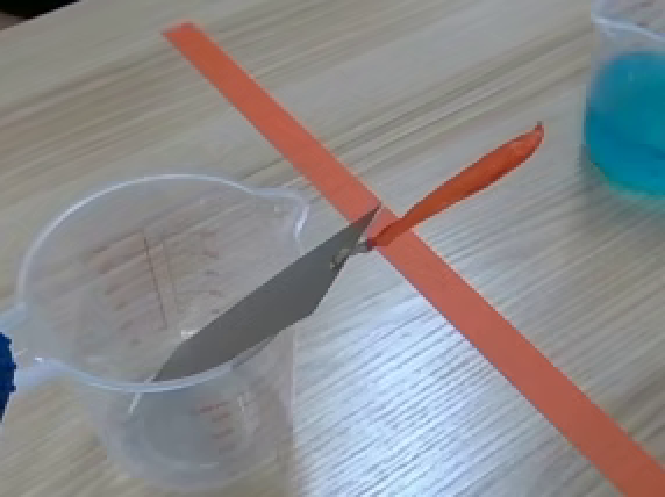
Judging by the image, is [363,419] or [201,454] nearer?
[201,454]

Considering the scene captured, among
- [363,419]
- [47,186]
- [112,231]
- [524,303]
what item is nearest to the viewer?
[112,231]

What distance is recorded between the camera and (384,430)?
35.0 centimetres

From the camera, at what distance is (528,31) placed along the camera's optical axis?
0.528 meters

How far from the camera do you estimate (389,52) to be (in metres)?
0.518

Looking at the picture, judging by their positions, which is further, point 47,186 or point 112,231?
point 47,186

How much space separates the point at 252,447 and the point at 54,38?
0.314 m

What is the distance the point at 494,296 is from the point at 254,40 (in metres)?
0.223

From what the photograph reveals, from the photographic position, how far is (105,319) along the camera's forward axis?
0.347m

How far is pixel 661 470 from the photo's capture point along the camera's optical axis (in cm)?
33.6

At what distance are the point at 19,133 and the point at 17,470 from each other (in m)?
0.205

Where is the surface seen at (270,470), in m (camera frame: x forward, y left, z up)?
(0.340, 0.023, -0.084)

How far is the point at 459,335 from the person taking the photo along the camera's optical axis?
38.1 centimetres

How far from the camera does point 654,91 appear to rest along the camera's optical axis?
39.8cm

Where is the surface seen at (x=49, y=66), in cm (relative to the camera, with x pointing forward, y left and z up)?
(51.8, 16.0, 10.3)

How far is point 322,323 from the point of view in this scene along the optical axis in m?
0.387

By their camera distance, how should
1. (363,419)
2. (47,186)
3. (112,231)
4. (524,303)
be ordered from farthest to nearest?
1. (47,186)
2. (524,303)
3. (363,419)
4. (112,231)

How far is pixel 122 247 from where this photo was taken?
331mm

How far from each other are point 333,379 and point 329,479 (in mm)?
45

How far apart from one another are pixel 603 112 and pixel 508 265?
0.280 ft

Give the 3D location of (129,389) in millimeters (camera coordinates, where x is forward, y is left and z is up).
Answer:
(270, 61, -42)

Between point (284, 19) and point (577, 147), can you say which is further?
point (284, 19)

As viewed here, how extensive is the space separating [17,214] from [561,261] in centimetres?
25.5
